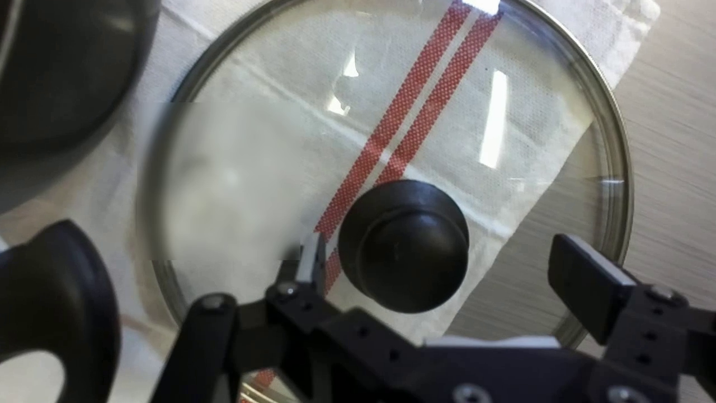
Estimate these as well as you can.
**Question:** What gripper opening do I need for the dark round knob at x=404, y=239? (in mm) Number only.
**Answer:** 58

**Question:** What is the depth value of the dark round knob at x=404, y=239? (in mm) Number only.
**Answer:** 164

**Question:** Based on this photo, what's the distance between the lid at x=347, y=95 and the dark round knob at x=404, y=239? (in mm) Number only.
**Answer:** 82

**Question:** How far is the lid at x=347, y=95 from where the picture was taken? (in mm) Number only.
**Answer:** 203

